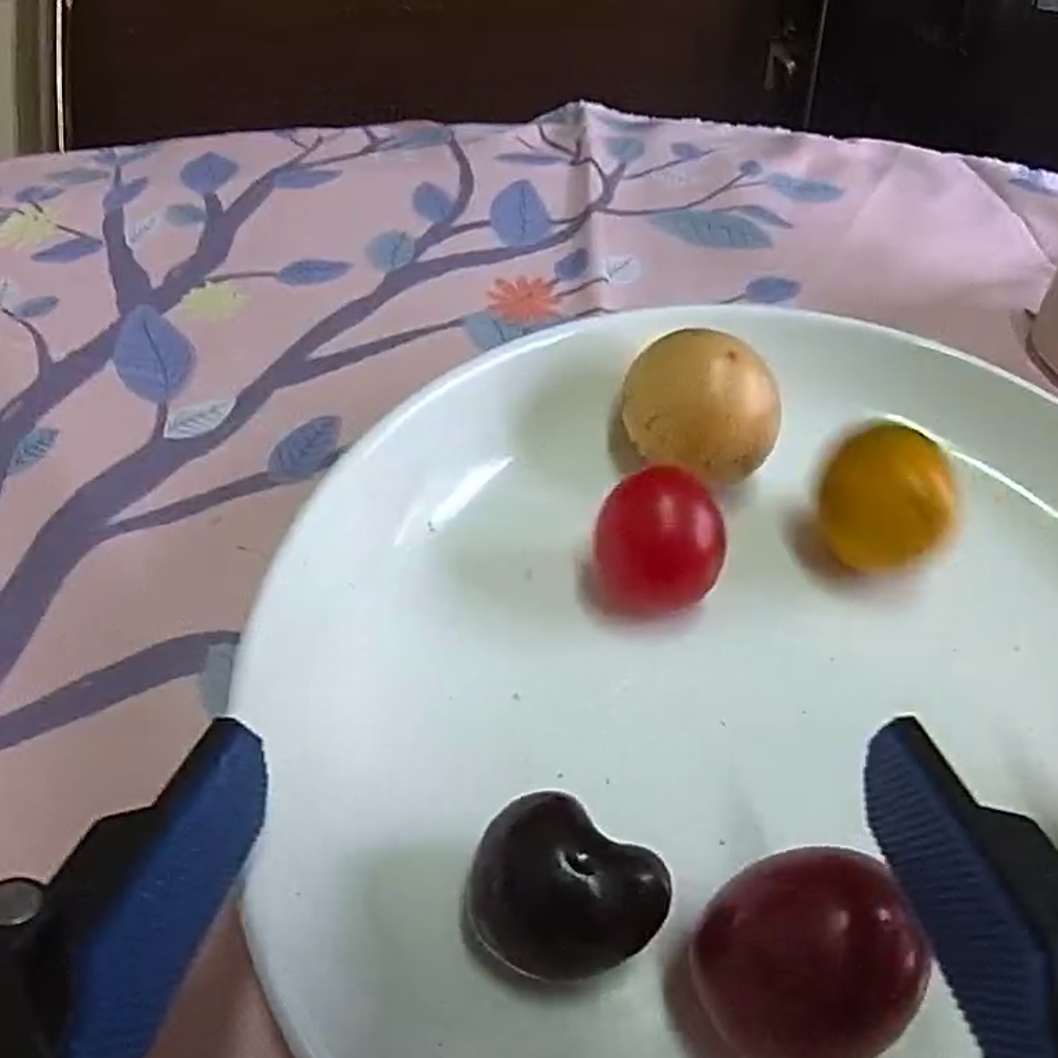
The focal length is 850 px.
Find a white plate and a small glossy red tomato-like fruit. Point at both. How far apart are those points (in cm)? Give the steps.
White plate: at (426, 666), depth ≈ 16.8 cm
Small glossy red tomato-like fruit: at (656, 540), depth ≈ 17.8 cm
Gap in the image plane ≈ 5.3 cm
Depth gap = 17.8 - 16.8 = 1.0 cm
Straight-line distance = sqrt(gap in the image plane^2 + depth gap^2) = sqrt(5.3^2 + 1.0^2) = 5.4 cm
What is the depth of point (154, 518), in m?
0.198
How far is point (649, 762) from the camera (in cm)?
16.5
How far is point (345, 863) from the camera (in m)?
0.127
